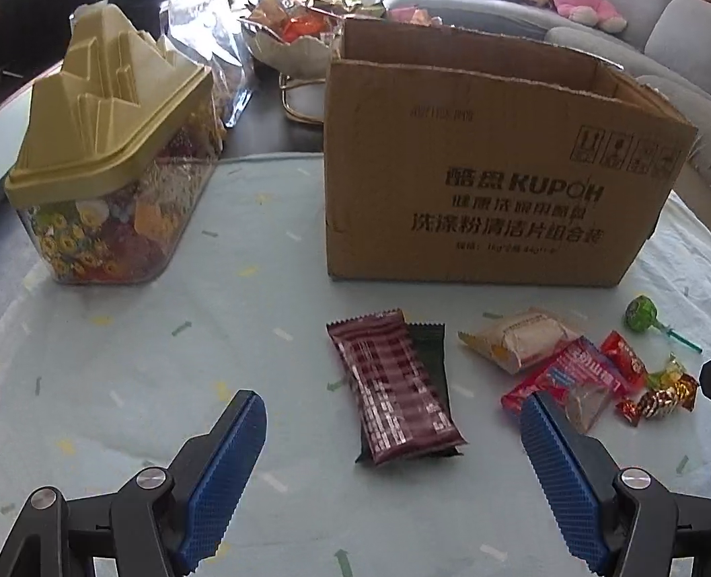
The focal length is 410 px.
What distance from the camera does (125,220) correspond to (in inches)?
9.86

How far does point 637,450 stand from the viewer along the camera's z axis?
0.19 m

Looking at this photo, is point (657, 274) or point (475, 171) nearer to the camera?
point (475, 171)

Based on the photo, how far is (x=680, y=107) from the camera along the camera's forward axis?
2.592 ft

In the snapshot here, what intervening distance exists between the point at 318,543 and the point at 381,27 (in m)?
0.34

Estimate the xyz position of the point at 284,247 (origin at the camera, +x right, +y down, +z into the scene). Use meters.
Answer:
(-0.054, -0.031, 0.308)

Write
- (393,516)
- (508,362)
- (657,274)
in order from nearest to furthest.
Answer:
(393,516), (508,362), (657,274)

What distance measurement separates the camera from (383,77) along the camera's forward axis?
18.0 centimetres

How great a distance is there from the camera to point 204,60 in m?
0.42

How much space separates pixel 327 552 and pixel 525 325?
0.16m

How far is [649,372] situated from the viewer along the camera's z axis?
229 mm

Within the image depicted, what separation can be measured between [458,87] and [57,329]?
0.30m

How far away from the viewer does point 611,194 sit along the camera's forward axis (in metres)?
0.22

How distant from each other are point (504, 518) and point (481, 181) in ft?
0.60

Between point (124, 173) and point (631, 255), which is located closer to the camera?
point (124, 173)

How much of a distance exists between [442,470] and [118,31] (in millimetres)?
362

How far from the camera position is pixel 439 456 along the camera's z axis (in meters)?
0.20

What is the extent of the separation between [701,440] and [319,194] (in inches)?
14.18

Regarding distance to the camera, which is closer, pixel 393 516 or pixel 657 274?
pixel 393 516

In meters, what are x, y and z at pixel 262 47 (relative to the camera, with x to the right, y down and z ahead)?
(-0.113, -0.275, 0.409)

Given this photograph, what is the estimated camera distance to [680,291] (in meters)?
0.28

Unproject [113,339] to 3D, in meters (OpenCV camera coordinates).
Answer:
(-0.164, 0.034, 0.244)

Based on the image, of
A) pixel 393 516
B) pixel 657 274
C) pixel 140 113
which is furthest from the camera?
pixel 657 274
